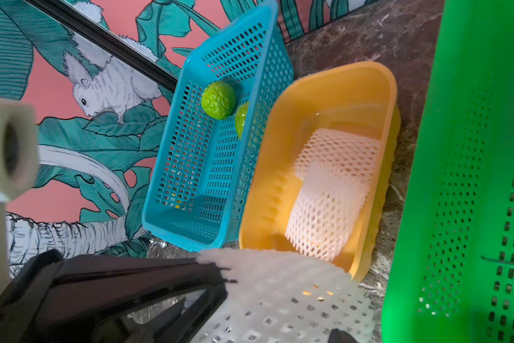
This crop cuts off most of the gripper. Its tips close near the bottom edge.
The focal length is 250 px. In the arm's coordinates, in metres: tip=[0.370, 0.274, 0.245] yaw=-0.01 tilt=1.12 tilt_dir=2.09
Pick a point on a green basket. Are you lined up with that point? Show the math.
Green basket: at (491, 308)
Where the gripper would land, going straight down: (303, 335)
Error right in the image ≈ 0.061 m
Error up in the image ≈ 0.015 m
Image right, in the arm's axes = (cos(yaw), sin(yaw)) = (cos(-0.01), sin(-0.01)) = (1.000, -0.010)
Image up, in the arm's axes = (-sin(yaw), cos(yaw)) = (0.010, 1.000)
Move = error right * image right + error up * image up = 0.061 * (1.000, -0.010) + 0.015 * (0.010, 1.000) = (0.061, 0.014) m
Goal = tip + move = (0.370, 0.274) + (0.061, 0.014) = (0.431, 0.288) m
Distance to move = sqrt(0.061^2 + 0.014^2) = 0.063 m
Lined up (within 0.02 m)? 0.063 >= 0.02, so no
